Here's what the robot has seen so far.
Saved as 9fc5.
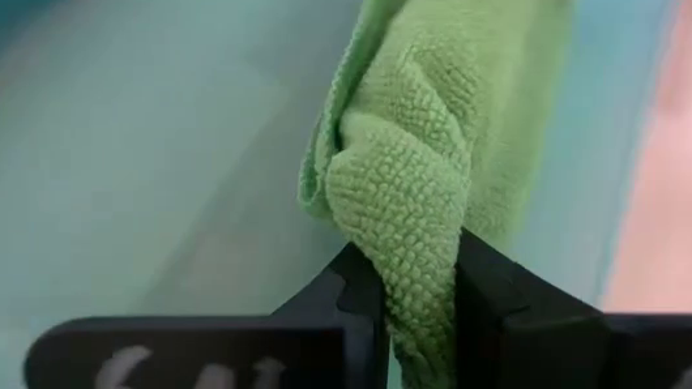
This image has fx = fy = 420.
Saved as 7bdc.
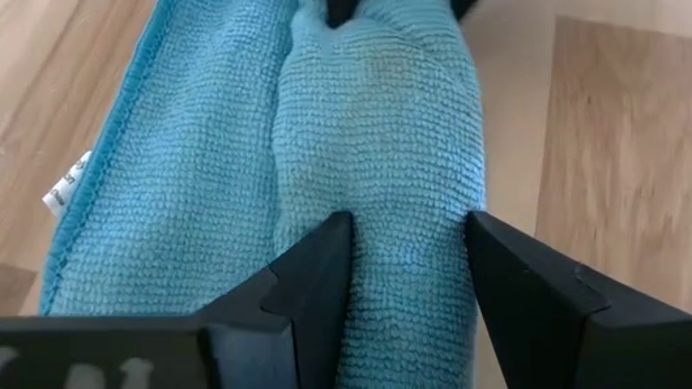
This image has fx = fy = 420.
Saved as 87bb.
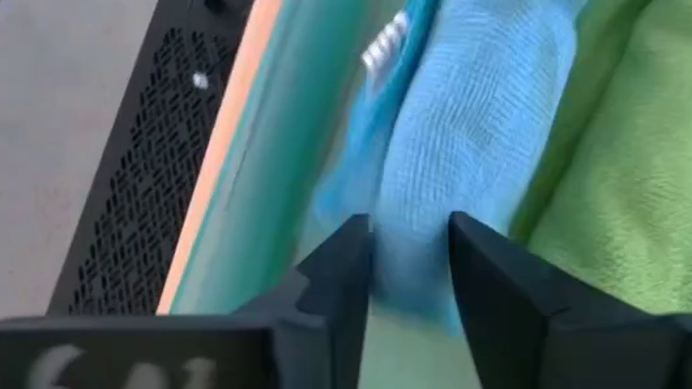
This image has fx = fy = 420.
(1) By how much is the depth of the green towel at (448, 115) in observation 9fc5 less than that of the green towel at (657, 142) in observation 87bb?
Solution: 2.6 centimetres
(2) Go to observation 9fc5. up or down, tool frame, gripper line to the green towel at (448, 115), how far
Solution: 3.2 centimetres up
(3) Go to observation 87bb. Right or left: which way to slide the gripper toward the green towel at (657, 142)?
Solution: right
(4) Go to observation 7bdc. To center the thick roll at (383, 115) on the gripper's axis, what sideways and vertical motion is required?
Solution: 0.6 centimetres to the left, then 2.7 centimetres up
